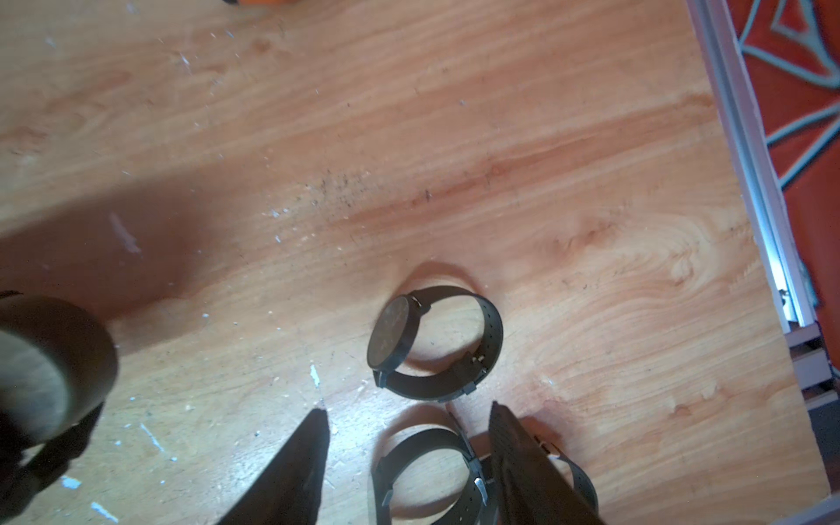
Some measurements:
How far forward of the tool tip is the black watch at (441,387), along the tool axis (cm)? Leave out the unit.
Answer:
5.7
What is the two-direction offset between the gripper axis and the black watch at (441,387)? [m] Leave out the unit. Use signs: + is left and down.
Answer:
(-0.017, 0.050)
